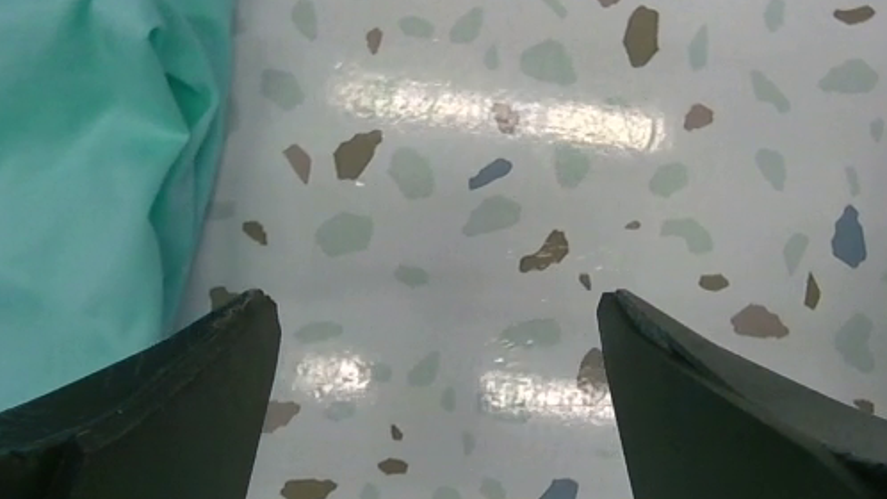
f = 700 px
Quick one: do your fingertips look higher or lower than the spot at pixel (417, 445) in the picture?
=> higher
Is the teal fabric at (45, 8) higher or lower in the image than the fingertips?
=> higher
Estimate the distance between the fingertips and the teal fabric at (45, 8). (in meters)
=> 0.138 meters
